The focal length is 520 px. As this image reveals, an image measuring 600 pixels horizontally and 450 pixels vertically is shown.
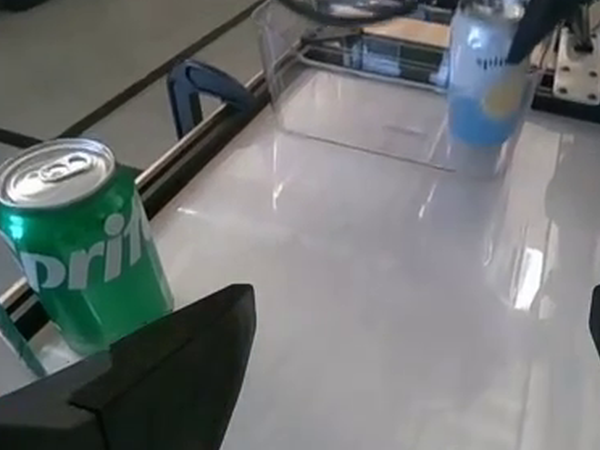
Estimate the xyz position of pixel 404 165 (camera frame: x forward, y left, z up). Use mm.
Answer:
(473, -96, 55)

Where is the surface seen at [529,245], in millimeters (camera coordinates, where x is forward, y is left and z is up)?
(387, -180, -16)

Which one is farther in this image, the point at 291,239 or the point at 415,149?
the point at 415,149

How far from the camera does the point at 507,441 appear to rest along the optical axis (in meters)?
0.279

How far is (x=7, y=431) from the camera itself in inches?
1.99

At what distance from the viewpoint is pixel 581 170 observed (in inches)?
17.90

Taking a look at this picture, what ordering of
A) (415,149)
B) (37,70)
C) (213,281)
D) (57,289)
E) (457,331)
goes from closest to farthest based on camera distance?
1. (57,289)
2. (457,331)
3. (213,281)
4. (415,149)
5. (37,70)

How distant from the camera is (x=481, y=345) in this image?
0.326 metres

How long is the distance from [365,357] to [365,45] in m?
0.443

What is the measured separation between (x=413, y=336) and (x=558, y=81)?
1.229ft

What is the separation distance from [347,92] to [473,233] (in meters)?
0.246

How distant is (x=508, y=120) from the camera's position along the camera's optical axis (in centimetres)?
41.4

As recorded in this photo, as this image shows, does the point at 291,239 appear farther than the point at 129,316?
Yes

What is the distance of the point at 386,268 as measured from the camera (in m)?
0.381

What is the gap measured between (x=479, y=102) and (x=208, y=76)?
0.271 meters

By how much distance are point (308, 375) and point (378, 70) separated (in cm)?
40.8

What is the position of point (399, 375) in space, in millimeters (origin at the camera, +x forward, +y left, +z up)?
(317, -61, -92)

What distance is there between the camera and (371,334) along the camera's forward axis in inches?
13.37

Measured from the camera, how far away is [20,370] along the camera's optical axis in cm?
25.4

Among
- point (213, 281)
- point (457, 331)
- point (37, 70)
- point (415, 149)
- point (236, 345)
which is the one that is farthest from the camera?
point (37, 70)

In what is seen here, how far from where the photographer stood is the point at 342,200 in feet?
1.446

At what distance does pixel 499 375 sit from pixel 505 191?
0.187 m
